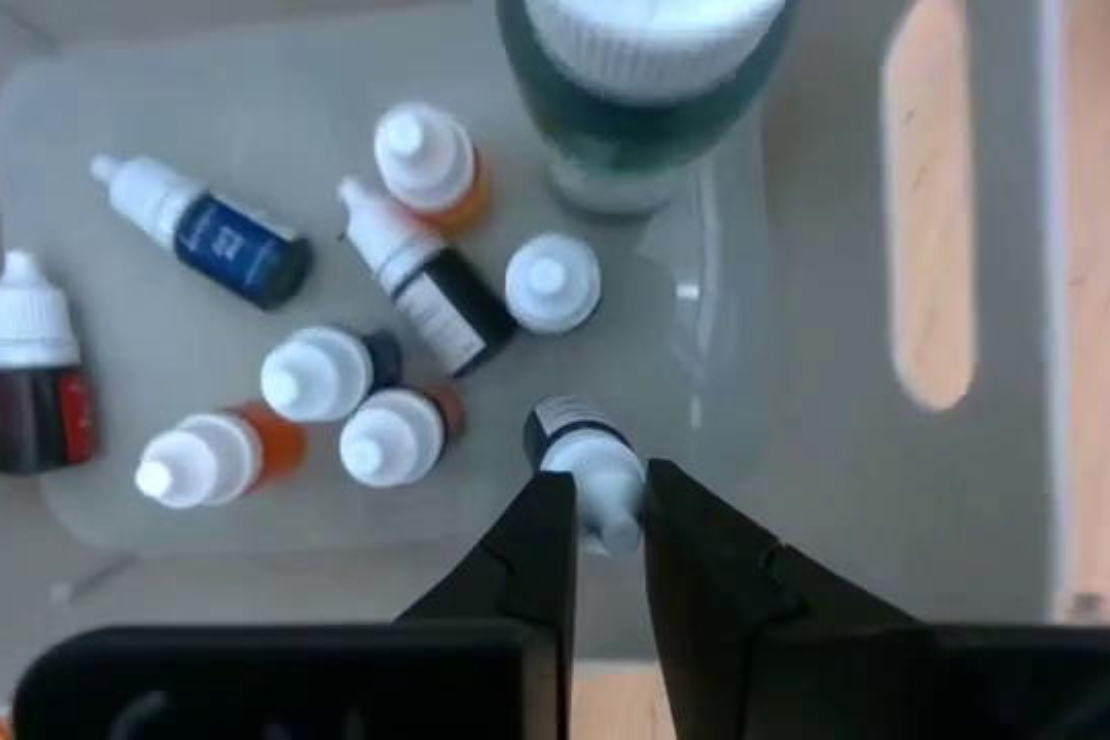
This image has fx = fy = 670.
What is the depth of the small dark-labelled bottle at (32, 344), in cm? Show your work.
True size ≈ 4.9 cm
Endpoints: (24, 252), (43, 471)
Size in the image = √((43 − 24)² + (471 − 252)²) = 220 px
Depth = focal length × true size ÷ size in the image = 670 × 4.9 ÷ 220 = 14.9 cm
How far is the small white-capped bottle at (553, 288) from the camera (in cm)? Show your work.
True size ≈ 1.8 cm
Endpoints: (553, 235), (553, 334)
Size in the image = 334 − 235 = 99 px
Depth = focal length × true size ÷ size in the image = 670 × 1.8 ÷ 99 = 12.2 cm
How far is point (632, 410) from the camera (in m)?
0.16
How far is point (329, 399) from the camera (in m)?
0.12
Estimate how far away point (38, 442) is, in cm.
14.4
